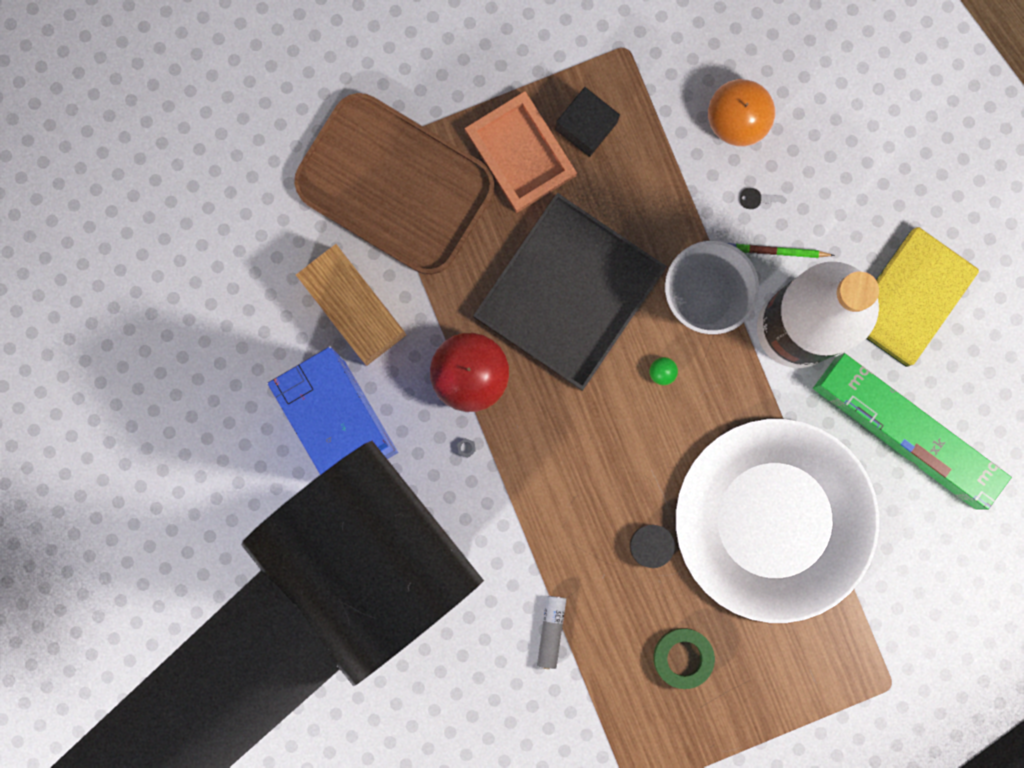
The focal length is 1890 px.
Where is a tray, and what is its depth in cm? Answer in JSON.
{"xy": [394, 183], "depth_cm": 177.0}
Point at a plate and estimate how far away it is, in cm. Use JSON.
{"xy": [777, 520], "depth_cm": 175.2}
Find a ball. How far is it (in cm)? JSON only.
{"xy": [663, 371], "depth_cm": 173.7}
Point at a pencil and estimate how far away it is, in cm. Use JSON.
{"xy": [781, 251], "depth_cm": 176.6}
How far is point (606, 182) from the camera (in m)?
1.775
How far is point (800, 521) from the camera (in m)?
1.752
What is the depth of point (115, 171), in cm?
177.2
